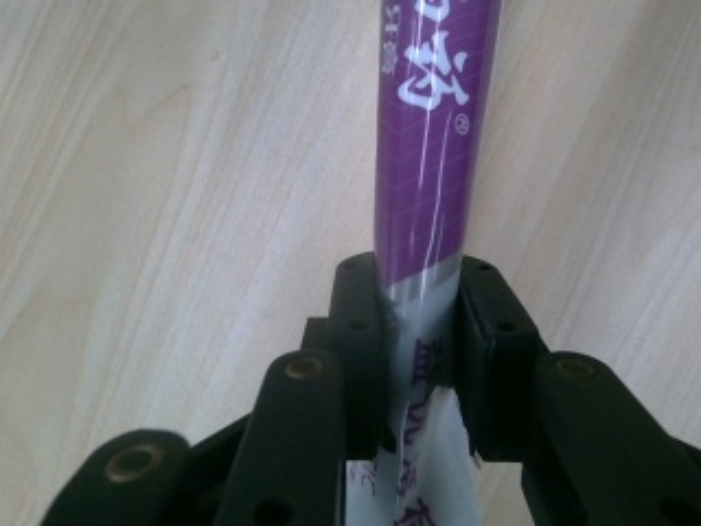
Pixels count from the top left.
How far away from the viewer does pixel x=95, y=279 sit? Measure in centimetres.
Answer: Its depth is about 17.1 centimetres.
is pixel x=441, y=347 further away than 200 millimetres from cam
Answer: no
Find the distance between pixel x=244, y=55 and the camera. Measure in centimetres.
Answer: Estimated at 16.3 centimetres.
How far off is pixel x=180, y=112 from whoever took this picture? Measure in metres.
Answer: About 0.166 metres.
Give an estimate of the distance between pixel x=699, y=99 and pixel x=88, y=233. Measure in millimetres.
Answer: The distance is about 216 millimetres.
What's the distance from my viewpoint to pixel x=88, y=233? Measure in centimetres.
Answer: Around 17.0 centimetres.
